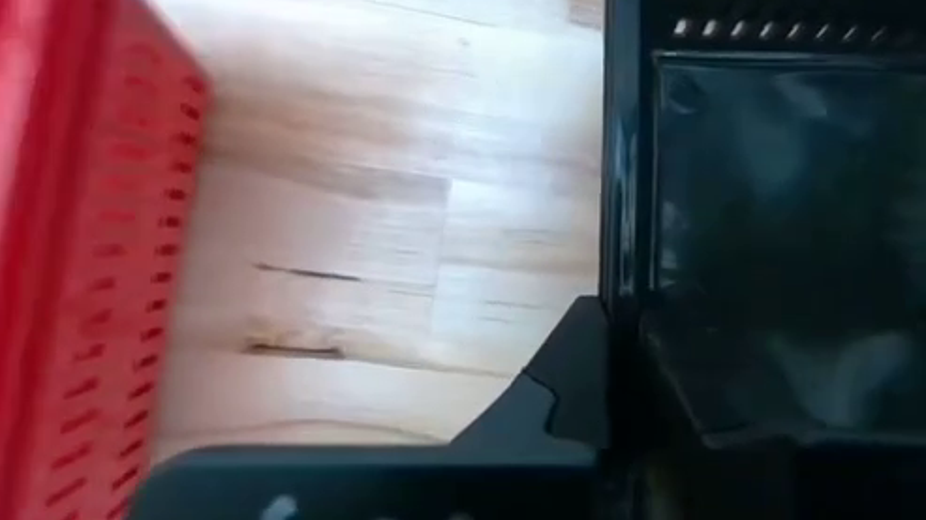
Suppose the picture is rotated 270 degrees counterclockwise. Is the red basket located at x=72, y=77 then in the top or bottom half?
top
Gust hitting the black basket located at x=872, y=271 on its centre-facing side: would it move right or left in the photo?
right
